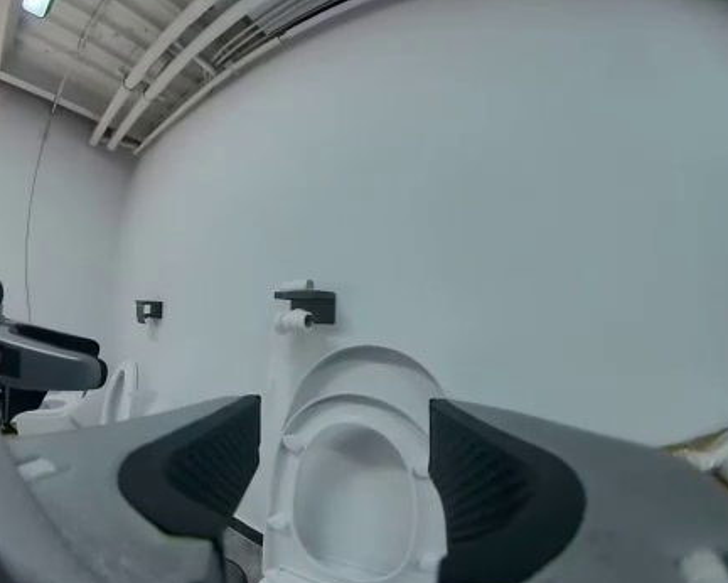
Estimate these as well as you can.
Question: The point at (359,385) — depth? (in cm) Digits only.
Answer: 50.4

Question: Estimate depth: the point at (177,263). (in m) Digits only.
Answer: 1.142

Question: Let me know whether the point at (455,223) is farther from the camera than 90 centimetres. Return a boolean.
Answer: false

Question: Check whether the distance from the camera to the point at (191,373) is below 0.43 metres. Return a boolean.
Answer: false

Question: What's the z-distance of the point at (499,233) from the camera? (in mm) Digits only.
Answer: 595

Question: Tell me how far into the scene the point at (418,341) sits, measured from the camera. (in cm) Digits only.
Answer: 65.4

